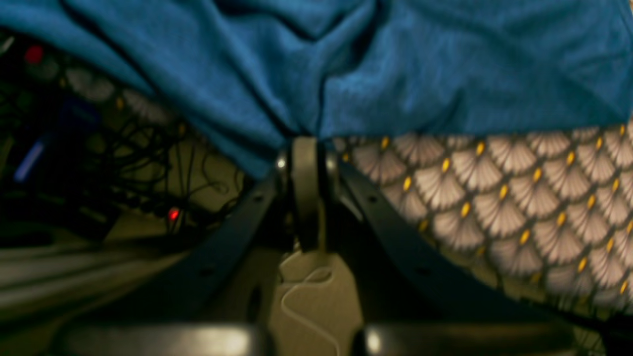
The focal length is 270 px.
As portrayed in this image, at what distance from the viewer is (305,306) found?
2.662ft

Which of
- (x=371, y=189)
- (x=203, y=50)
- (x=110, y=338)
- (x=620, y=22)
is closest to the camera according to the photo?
(x=110, y=338)

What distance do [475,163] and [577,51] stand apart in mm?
94

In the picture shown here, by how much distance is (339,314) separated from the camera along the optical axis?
0.816 metres

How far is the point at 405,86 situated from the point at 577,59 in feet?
0.382

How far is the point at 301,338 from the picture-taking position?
0.800 m

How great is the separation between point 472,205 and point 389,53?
99mm

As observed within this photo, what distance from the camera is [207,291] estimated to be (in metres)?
0.051

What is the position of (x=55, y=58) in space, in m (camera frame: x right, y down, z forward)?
(-0.156, -0.071, 0.159)

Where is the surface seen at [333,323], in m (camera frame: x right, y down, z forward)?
(0.047, 0.435, 0.812)

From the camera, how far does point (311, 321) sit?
80.8 cm

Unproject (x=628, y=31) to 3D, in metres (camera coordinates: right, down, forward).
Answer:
(0.204, -0.096, 0.171)

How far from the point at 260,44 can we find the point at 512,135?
0.530 ft

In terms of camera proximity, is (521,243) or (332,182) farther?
(521,243)

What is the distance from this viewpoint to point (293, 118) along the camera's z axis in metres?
0.137

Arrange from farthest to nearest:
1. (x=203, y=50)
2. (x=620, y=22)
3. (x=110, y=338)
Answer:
(x=620, y=22) > (x=203, y=50) > (x=110, y=338)

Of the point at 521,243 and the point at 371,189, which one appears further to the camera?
the point at 521,243

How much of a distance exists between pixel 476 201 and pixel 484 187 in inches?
0.40

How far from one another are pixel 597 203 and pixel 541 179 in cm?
4.1

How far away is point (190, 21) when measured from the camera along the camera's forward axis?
0.460 ft

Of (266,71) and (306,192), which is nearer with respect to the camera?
(306,192)

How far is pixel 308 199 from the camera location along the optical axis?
97 mm

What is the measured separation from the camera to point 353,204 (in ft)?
0.274
